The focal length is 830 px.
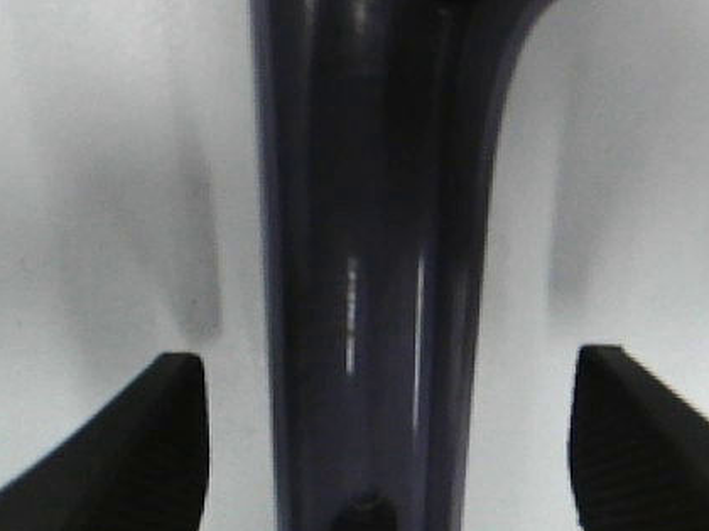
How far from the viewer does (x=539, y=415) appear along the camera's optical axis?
0.156m

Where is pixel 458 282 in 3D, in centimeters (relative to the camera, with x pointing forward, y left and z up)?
(14.0, -1.7, -0.3)

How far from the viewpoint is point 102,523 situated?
8.3 centimetres

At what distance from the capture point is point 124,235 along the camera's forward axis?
0.434 feet

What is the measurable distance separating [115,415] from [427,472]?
0.077 m

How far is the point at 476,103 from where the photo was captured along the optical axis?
0.125 meters

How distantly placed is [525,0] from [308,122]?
37 millimetres

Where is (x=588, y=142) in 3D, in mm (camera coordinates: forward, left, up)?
(131, -38, 20)

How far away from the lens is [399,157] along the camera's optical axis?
0.427 feet

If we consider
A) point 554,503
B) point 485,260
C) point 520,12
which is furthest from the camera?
point 554,503

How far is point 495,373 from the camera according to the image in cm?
15.1

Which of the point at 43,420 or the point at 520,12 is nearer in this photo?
the point at 520,12

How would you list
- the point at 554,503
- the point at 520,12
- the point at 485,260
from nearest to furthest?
the point at 520,12
the point at 485,260
the point at 554,503

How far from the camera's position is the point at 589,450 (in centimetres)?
11.3

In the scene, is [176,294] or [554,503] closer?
[176,294]

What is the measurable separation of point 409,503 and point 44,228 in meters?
0.083

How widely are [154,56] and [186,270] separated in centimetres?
3.5

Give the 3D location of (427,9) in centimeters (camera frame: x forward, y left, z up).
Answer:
(12.0, -1.1, 3.8)

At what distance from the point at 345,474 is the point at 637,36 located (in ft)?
0.302

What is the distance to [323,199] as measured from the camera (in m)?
0.132

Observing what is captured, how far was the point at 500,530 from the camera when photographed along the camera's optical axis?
0.551ft

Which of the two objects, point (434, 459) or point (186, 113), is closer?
point (186, 113)

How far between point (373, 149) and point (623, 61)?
41mm
